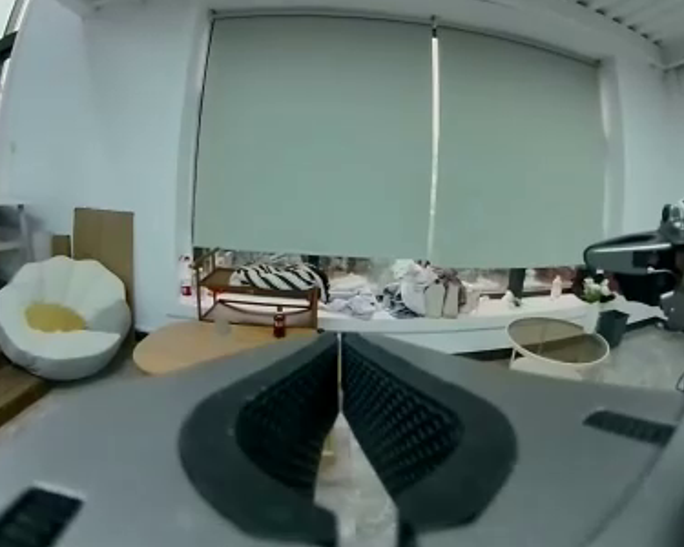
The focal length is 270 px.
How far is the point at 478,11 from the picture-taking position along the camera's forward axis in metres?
1.321

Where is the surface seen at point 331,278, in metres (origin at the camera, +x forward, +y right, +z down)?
(2.226, -0.087, 0.039)

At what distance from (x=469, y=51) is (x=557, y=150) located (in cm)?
109.1

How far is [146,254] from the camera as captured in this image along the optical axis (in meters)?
1.722

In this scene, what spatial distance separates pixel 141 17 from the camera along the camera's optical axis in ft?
3.912

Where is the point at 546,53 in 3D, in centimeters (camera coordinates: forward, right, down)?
(152.2, 178.7, -174.1)

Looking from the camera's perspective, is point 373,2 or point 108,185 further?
point 108,185

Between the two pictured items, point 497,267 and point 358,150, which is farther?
point 497,267

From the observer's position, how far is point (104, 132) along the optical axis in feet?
4.769

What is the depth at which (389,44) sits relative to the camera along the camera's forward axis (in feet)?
4.967

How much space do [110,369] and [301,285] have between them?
1409mm

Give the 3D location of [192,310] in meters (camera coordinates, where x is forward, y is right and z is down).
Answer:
(1.841, -1.037, 0.297)

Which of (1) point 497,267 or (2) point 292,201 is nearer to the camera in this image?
(2) point 292,201

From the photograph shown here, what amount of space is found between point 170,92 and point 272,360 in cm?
211.0

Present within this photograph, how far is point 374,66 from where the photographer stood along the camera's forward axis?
61.64 inches

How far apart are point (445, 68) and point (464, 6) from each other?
20.37 inches

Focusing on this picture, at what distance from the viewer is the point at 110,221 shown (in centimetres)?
164.0

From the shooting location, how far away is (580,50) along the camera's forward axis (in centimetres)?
144.7

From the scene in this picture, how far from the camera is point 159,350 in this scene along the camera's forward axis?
1174 mm

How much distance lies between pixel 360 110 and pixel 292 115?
47.8cm

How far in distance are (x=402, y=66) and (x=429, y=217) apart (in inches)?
44.50
